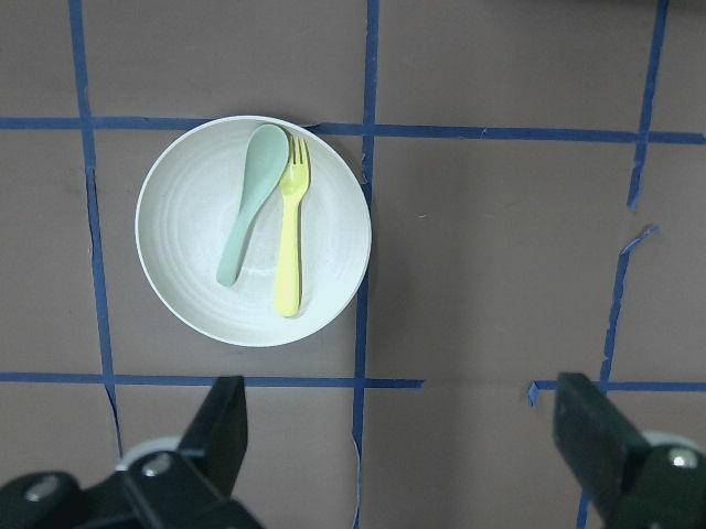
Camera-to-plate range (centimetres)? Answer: 44.9 cm.
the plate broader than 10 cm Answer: Yes.
